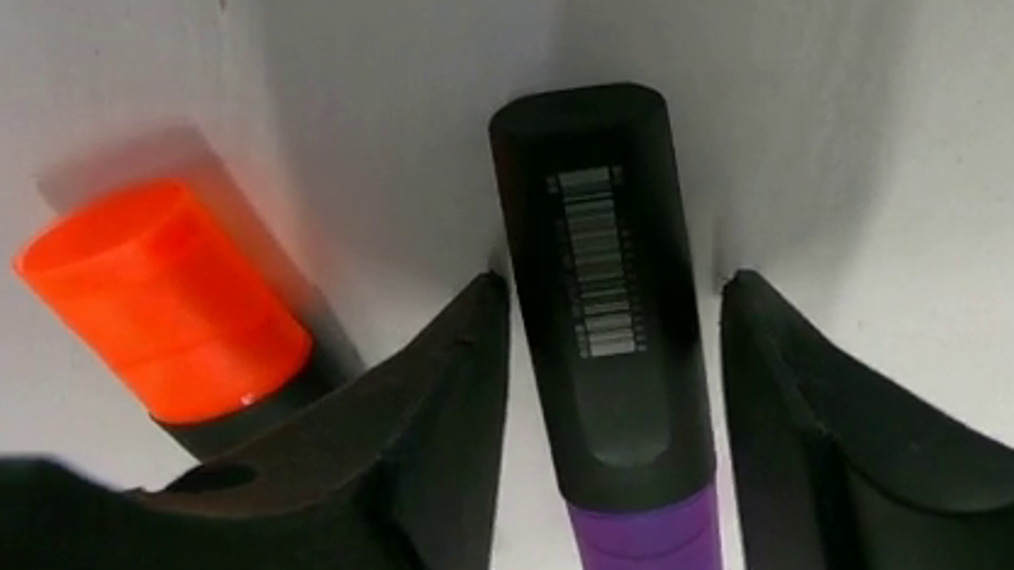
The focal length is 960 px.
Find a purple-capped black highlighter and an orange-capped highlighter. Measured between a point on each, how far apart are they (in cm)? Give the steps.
Purple-capped black highlighter: at (583, 157), depth ≈ 12.4 cm
Orange-capped highlighter: at (140, 271), depth ≈ 12.4 cm
Offset in the image plane ≈ 6.0 cm
Depth offset = 12.4 - 12.4 = 0.0 cm
Straight-line distance = √(offset in the image plane² + depth offset²) = √(6.0² + 0.0²) = 6.0 cm
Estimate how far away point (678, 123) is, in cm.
13.4
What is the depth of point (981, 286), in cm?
15.7
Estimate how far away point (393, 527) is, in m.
0.076
